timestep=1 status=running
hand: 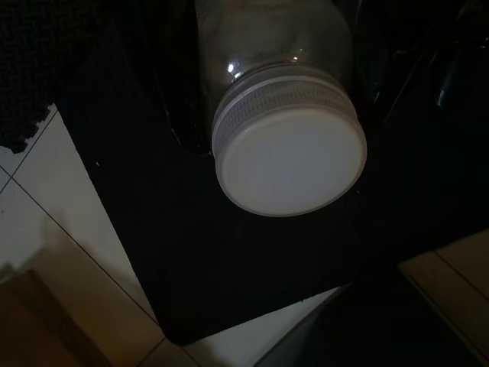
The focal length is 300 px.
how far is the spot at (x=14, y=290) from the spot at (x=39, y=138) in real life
It's about 37.5 cm.
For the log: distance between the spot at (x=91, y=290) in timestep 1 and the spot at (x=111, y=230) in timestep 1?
Estimated: 18.1 cm.
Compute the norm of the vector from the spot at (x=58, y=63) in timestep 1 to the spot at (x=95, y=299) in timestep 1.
Straight line: 59.3 cm.
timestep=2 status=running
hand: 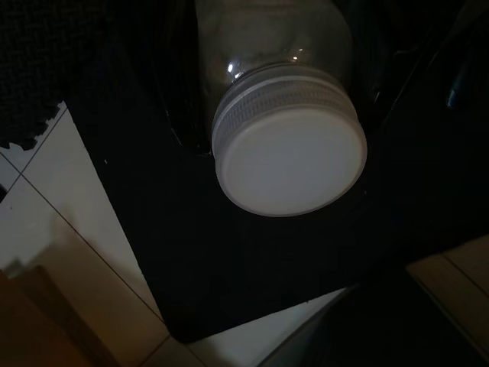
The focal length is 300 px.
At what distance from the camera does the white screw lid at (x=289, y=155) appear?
Somewhere near 6.4 cm.
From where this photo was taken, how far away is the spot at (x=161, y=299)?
Estimated at 76.8 cm.
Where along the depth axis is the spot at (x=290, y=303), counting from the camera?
Maybe 69.5 cm.
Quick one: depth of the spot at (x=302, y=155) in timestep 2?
About 6.4 cm from the camera.
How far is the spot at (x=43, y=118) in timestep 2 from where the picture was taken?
76.8 cm or so.
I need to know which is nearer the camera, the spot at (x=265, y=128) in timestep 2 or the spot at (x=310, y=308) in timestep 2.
The nearer one is the spot at (x=265, y=128) in timestep 2.
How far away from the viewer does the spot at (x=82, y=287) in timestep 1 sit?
About 80.7 cm from the camera.
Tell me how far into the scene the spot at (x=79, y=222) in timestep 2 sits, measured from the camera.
80.1 cm from the camera.
